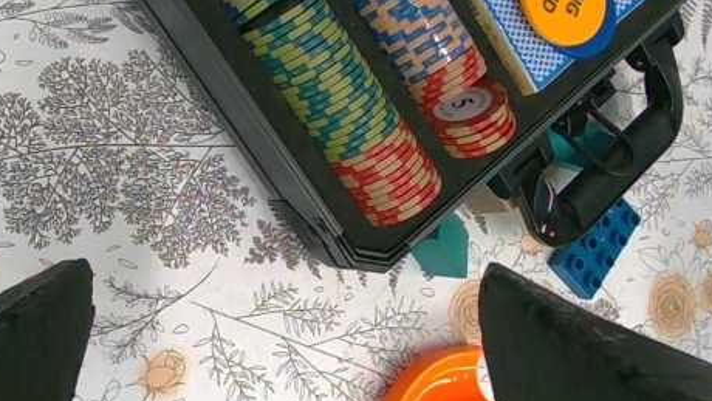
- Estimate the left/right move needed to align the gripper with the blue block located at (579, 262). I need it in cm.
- right 16.9 cm
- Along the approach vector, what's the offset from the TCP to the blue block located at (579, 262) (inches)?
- about 5.2 in
